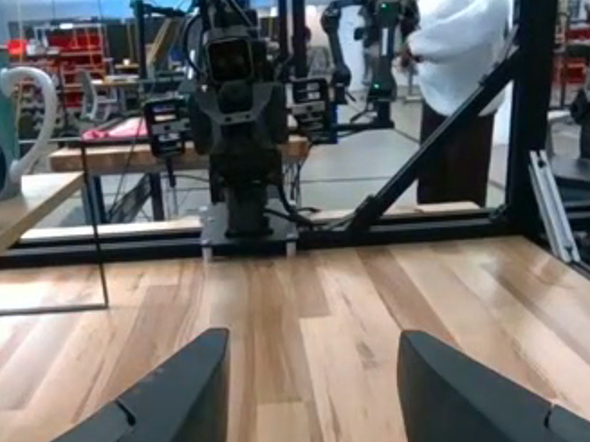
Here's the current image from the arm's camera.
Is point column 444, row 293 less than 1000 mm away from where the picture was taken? yep
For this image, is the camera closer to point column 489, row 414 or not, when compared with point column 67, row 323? yep
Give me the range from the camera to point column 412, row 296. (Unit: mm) 614 mm
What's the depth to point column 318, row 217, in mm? 823 mm
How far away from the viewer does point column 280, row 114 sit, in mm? 604 mm
